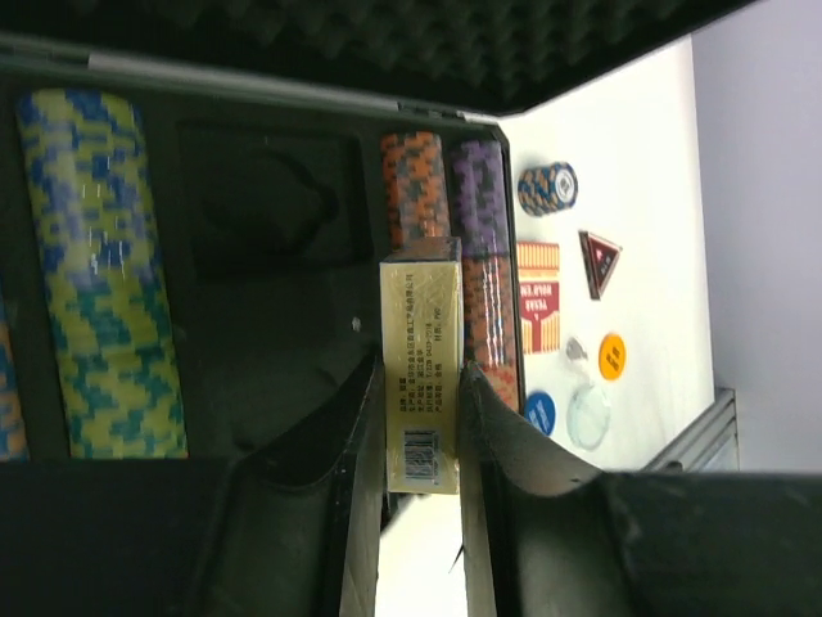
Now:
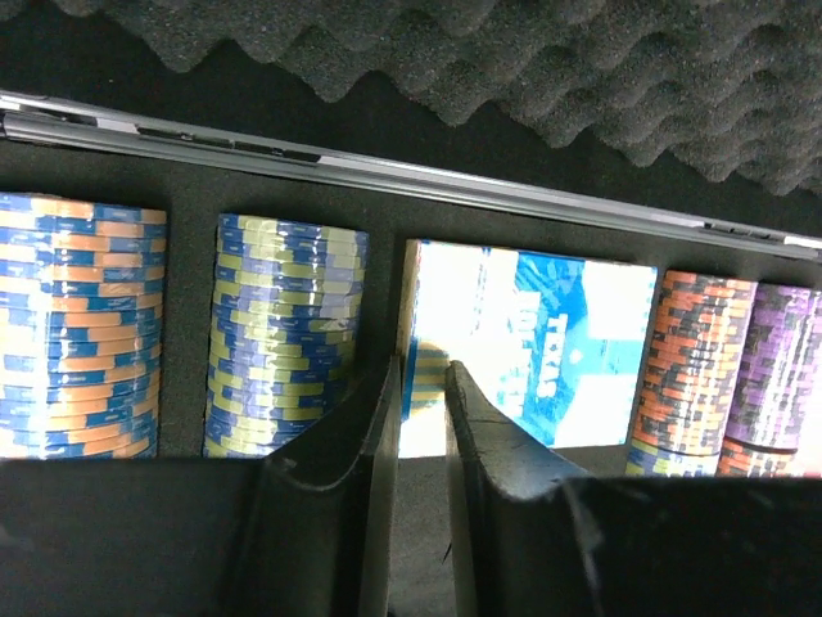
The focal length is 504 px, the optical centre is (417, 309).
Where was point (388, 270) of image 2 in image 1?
[165, 140]
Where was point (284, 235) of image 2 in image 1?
[72, 98]
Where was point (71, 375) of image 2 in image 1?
out of view
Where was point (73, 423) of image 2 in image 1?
out of view
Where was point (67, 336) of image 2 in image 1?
out of view
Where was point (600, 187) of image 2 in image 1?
[307, 74]
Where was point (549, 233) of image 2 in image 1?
[282, 112]
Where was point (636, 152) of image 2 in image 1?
[323, 46]
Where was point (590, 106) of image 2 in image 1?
[274, 8]
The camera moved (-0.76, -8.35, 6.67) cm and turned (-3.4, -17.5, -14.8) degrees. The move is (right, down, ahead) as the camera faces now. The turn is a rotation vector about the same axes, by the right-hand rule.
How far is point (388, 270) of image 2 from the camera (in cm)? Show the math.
In image 1: (165, 140)
Lens distortion: small
With the camera's turn undone = (165, 140) rotated by (3.4, 17.5, 14.8) degrees = (382, 85)
Shift in y = 85 − 270 = -185 px
Pixels from centre = 85 − 309 = -224 px
Depth = (focal length × move down − pixels from centre × move ahead) / shift = (504 × (-8.35) − (-224) × 6.67) / (-185) = (-4208.4 − (-1494.08)) / (-185) = -2714.32 / (-185) = 14.7 cm
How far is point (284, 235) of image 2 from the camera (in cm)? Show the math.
In image 1: (72, 98)
Lens distortion: small
With the camera's turn undone = (72, 98) rotated by (3.4, 17.5, 14.8) degrees = (315, 36)
Shift in y = 36 − 235 = -199 px
Pixels from centre = 36 − 309 = -273 px
Depth = (focal length × move down − pixels from centre × move ahead) / shift = (504 × (-8.35) − (-273) × 6.67) / (-199) = (-4208.4 − (-1820.91)) / (-199) = -2387.49 / (-199) = 12.0 cm
